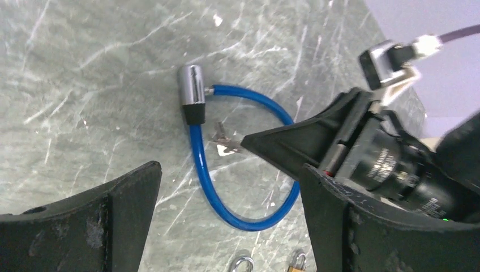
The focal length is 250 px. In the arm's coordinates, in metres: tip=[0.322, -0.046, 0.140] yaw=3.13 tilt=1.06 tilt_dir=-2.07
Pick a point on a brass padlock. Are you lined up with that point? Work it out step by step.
Brass padlock: pixel (300, 260)
Going straight down, the gripper lands at: (152, 153)
Gap right in the image ≈ 0.257 m
Gap up in the image ≈ -0.192 m
Image right, in the arm's axes = (cos(yaw), sin(yaw)) = (cos(3.13), sin(3.13)) = (-1.000, 0.012)
Image up, in the arm's axes = (-sin(yaw), cos(yaw)) = (-0.012, -1.000)
Move = gap right · image right + gap up · image up = 0.257 · (-1.000, 0.012) + (-0.192) · (-0.012, -1.000) = (-0.255, 0.195) m
Goal = tip + move = (0.322, -0.046) + (-0.255, 0.195) = (0.067, 0.149) m
Length of the move = √((-0.255)² + 0.195²) = 0.321 m
Lined up (within 0.02 m)? 0.321 ≥ 0.02, so no
